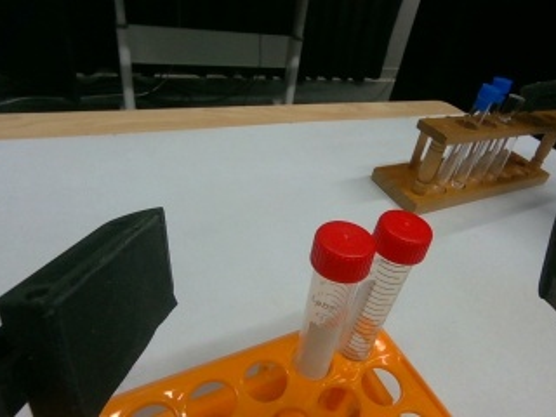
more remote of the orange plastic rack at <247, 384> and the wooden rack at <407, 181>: wooden rack
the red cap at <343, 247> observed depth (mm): 120
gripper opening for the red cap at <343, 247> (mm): 19
